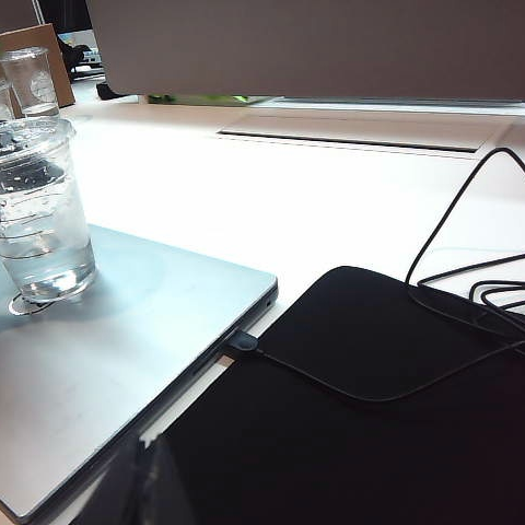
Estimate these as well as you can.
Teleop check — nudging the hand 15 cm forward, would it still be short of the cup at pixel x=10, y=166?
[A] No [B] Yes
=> B
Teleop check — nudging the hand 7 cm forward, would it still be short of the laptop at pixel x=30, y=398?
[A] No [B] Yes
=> B
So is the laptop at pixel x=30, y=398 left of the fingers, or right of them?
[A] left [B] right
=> A
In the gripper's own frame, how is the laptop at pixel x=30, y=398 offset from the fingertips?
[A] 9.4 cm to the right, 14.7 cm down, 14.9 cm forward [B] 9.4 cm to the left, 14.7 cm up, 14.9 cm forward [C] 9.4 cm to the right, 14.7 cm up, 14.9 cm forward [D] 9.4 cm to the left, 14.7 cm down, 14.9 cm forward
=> D
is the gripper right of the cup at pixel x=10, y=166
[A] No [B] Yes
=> B
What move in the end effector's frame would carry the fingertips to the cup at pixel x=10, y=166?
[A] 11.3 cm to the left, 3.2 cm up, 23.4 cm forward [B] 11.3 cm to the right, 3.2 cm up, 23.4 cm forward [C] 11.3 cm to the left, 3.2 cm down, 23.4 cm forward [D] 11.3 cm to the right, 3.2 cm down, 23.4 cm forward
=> C
